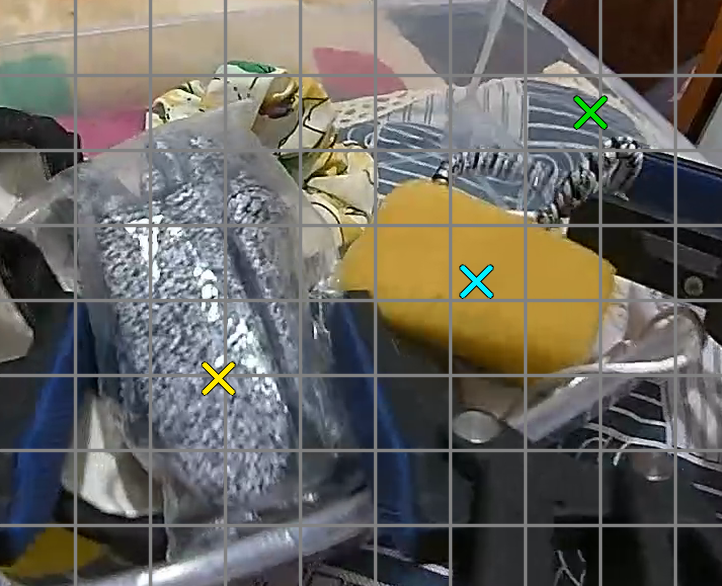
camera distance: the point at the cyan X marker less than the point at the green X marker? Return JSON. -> {"answer": true}
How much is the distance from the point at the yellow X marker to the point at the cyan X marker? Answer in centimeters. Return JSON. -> {"answer_cm": 6.8}
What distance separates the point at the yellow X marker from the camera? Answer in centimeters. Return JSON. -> {"answer_cm": 10.3}
